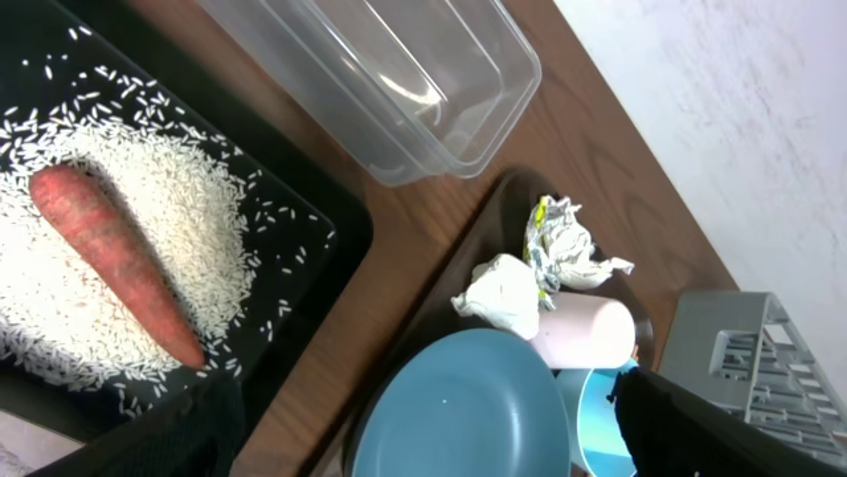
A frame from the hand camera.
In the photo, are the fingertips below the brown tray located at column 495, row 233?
Yes.
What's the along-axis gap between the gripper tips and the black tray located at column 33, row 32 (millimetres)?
189 mm.
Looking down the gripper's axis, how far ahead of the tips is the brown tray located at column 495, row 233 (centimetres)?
29.7 cm.
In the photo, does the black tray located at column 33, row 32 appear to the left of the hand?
Yes.
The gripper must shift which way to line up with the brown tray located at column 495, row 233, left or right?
Right.
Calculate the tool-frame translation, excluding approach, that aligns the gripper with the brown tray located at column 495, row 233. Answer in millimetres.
Right 65 mm, down 102 mm.
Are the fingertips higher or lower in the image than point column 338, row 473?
Higher.
